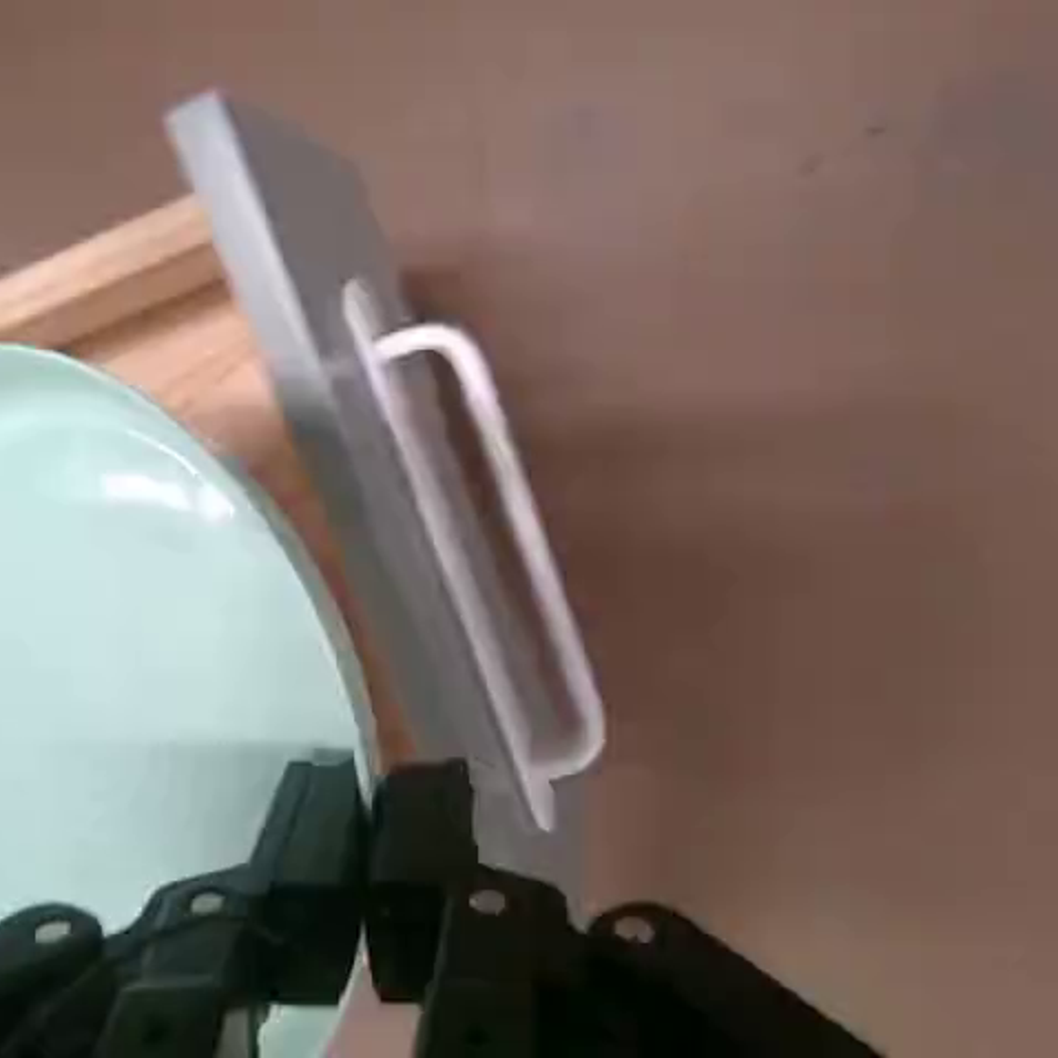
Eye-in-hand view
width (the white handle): 4 cm
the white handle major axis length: 17 cm
